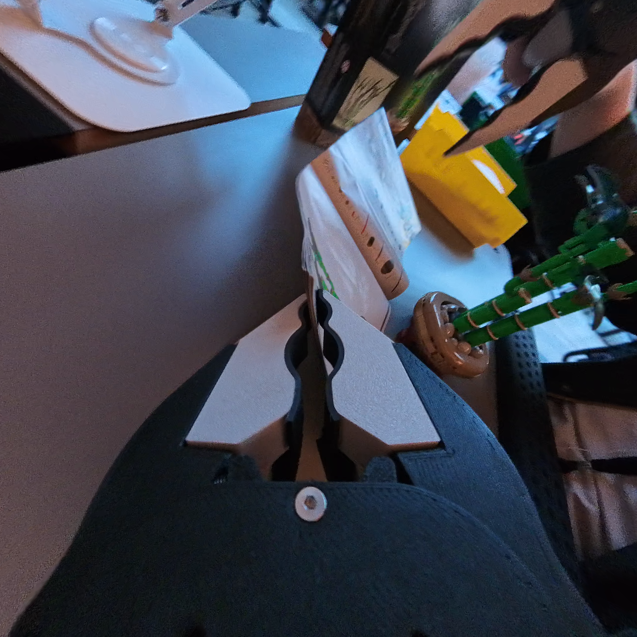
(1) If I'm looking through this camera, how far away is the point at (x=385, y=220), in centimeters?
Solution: 17.9 cm
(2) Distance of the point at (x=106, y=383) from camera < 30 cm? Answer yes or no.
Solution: yes
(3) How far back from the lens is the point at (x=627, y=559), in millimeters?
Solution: 291 mm
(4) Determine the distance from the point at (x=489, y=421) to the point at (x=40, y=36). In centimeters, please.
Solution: 58.7 cm
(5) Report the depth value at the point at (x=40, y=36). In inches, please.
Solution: 8.7 in
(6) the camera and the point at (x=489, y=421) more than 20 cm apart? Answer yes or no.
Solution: yes
